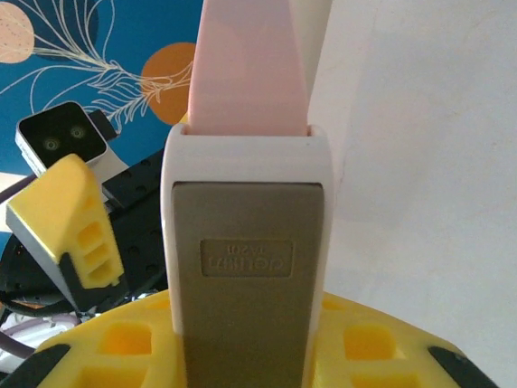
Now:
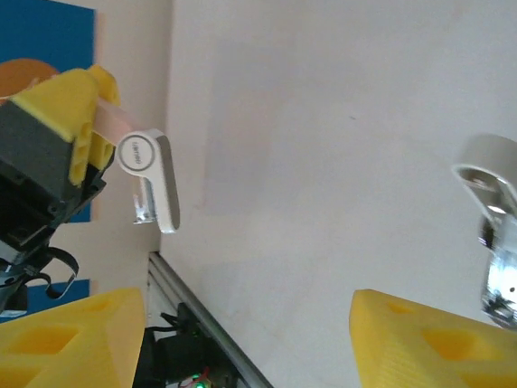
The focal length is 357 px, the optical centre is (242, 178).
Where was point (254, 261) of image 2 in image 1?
[385, 288]
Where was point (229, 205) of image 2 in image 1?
[364, 218]
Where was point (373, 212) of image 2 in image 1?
out of view
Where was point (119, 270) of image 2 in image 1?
hidden
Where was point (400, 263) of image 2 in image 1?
out of view
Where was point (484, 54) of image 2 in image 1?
out of view
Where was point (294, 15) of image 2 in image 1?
[497, 7]
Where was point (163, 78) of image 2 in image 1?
[310, 70]
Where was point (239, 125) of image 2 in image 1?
[393, 132]
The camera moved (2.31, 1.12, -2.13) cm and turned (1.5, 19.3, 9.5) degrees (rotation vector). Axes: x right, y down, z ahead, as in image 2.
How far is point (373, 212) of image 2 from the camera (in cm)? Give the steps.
Same point in image 1: out of view, so can't triangulate
Depth by eye: about 26.4 cm
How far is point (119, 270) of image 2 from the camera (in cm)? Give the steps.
Same point in image 1: hidden, so can't triangulate
Depth by eye: about 77.0 cm
